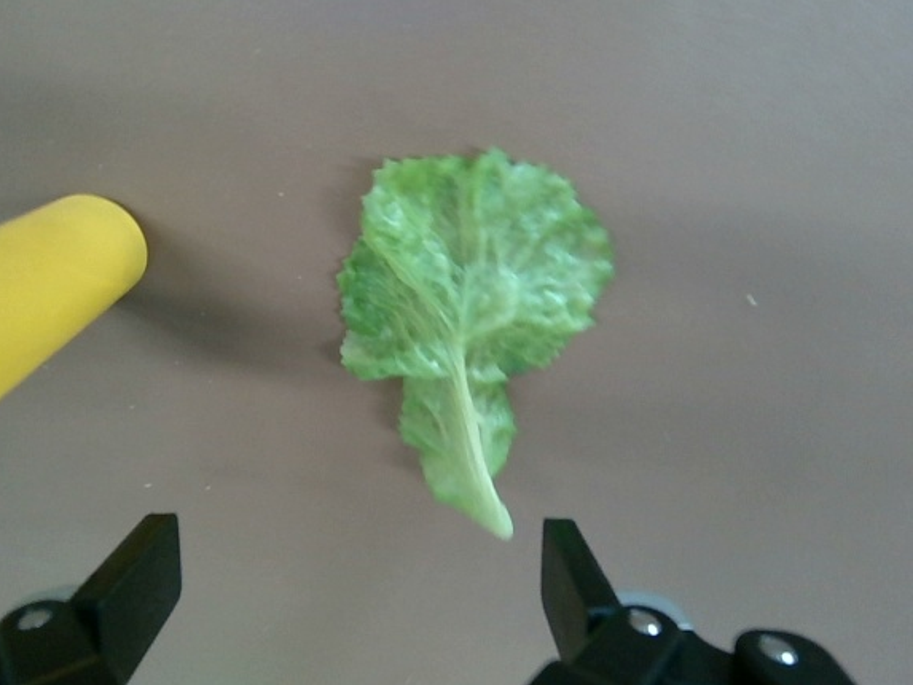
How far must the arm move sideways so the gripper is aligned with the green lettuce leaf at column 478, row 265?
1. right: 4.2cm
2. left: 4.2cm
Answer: 1
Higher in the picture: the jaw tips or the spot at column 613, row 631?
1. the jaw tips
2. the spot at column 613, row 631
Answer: 1
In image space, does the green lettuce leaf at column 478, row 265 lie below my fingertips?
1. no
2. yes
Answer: 1
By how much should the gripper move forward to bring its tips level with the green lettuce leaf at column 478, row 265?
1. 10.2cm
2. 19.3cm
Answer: 1
